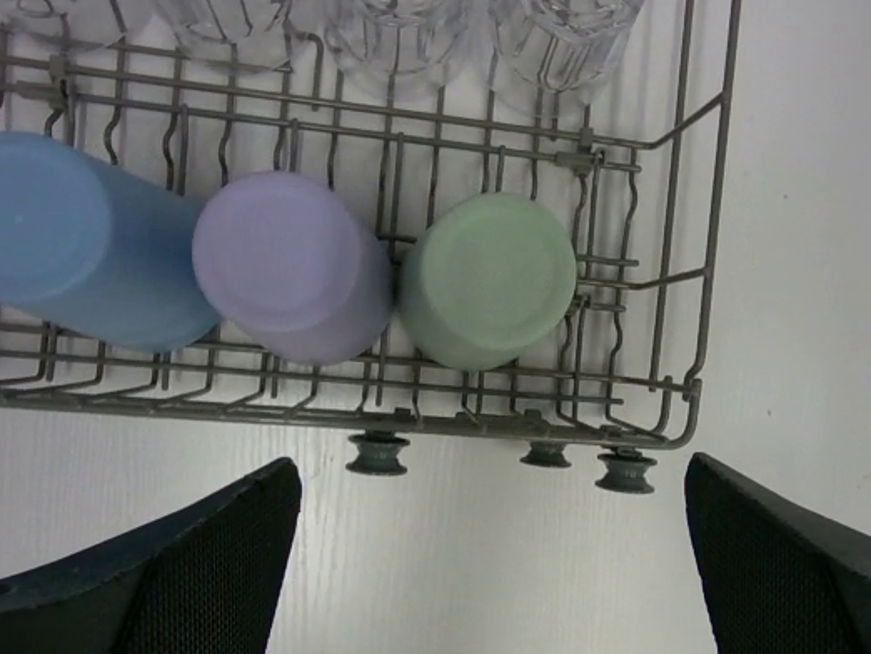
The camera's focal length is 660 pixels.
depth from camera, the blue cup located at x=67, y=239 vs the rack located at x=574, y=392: closer
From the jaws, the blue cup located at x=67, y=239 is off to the left as seen in the photo.
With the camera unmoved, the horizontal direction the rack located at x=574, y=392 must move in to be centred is left.
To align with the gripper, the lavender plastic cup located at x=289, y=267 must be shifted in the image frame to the right.
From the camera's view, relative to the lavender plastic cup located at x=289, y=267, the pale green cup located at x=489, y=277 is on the right.
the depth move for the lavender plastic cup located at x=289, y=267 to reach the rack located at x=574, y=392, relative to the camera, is farther
